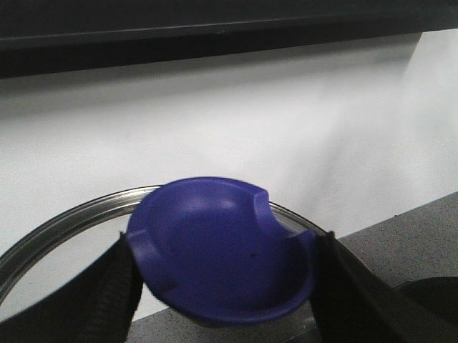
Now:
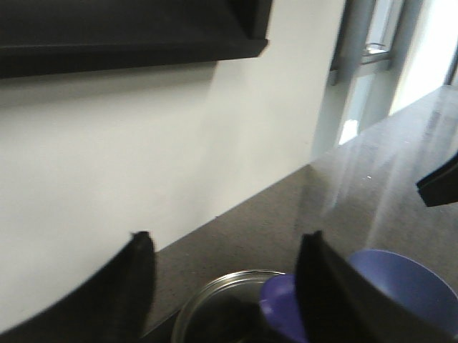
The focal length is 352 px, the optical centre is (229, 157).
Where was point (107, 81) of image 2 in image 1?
[301, 62]
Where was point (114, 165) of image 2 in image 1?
[299, 148]
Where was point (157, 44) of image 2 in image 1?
[363, 14]
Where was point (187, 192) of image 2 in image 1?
[368, 185]
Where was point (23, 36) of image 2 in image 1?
[245, 13]
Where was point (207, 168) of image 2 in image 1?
[393, 161]
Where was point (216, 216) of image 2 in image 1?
[396, 215]
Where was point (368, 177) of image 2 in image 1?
out of view
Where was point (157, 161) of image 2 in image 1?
[340, 148]
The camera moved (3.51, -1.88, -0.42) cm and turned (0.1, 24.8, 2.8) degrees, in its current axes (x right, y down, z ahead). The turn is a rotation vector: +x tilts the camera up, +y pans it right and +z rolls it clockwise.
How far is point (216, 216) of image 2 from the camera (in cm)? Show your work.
Same point in image 1: (396, 215)
Lens distortion: small
Without the rotation = (396, 215) rotated by (-0.1, -24.8, -2.8) degrees = (235, 206)
Parallax in x = 235 - 216 = 19 px
Pixels from centre = 235 - 229 = 6 px
Depth = (focal length * move right - pixels from centre * move ahead) / parallax = (352 * 3.51 - 6 * (-0.42)) / 19 = (1235.52 - (-2.52)) / 19 = 1238.04 / 19 = 65.2 cm
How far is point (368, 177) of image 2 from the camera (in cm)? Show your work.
Same point in image 1: out of view, so can't triangulate
Depth: about 86.4 cm
